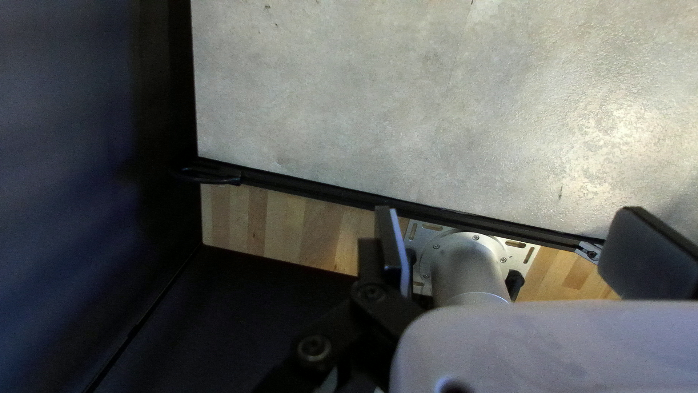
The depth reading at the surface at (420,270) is 57.5cm.
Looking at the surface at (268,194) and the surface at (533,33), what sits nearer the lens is the surface at (533,33).
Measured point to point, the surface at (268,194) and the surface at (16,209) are 28.8cm apart.
